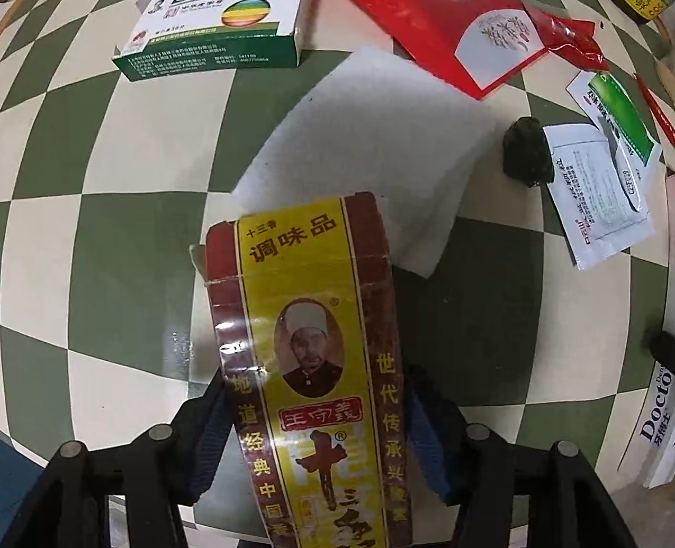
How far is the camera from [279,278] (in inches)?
3.57

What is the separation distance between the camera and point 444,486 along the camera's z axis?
6.2 cm

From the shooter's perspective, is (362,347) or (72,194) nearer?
(362,347)

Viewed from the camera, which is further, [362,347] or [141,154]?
[141,154]

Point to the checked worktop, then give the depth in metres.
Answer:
[66, 253], 0.161 metres

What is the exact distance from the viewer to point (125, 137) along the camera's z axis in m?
0.167

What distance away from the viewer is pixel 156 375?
15.9 cm

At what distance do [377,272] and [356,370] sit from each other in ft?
0.095

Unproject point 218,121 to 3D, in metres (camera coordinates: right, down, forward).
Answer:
(-0.070, -0.092, 0.170)

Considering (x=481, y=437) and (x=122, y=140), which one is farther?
(x=122, y=140)

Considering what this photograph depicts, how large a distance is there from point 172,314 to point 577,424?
0.903ft

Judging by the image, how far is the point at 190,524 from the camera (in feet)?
0.481

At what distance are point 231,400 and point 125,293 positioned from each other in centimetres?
12.0

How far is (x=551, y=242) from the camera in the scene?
6.65 inches

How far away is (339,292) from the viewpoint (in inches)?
3.59

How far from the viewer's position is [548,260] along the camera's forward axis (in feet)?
0.551

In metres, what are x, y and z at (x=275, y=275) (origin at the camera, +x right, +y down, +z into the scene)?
(-0.018, 0.000, 0.091)
